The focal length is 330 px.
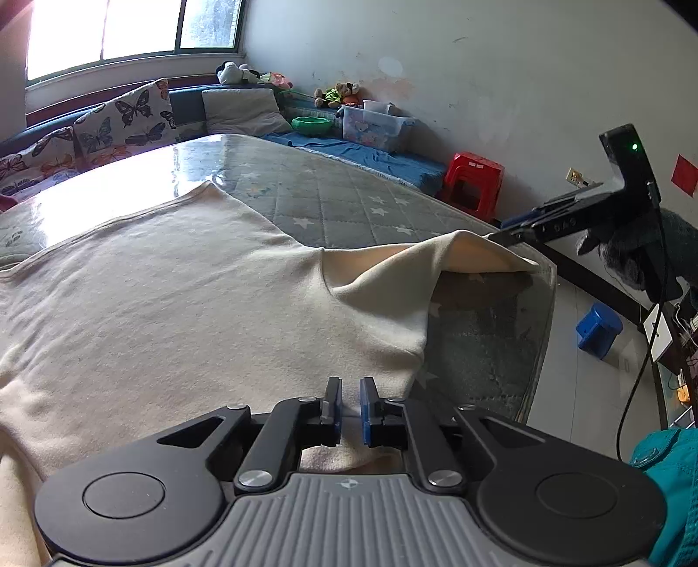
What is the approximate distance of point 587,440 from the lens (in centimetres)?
102.5

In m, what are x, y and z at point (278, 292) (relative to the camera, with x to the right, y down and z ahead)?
(-0.051, -0.012, 0.226)

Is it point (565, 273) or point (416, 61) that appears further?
point (565, 273)

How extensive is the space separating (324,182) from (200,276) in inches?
10.73

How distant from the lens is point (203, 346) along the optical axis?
18.2 cm

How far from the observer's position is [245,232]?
28.5cm

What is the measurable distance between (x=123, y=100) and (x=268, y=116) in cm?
105.5

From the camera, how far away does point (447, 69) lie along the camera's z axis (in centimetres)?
162.0

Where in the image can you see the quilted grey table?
(349, 196)

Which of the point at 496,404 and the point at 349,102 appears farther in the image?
the point at 349,102

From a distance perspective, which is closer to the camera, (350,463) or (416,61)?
(350,463)

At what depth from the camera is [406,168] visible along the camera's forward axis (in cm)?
169.6

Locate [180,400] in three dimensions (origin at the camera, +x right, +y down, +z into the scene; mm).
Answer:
(-91, 49, 152)

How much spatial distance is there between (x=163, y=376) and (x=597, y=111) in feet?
7.396

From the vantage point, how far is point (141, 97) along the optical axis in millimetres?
1255

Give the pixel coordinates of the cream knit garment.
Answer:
[175,305]

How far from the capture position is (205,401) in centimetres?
15.5

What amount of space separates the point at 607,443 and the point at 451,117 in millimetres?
2053

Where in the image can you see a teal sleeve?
(672,480)

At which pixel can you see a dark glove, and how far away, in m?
(628, 257), 0.233 m

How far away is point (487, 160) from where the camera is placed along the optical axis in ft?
5.680
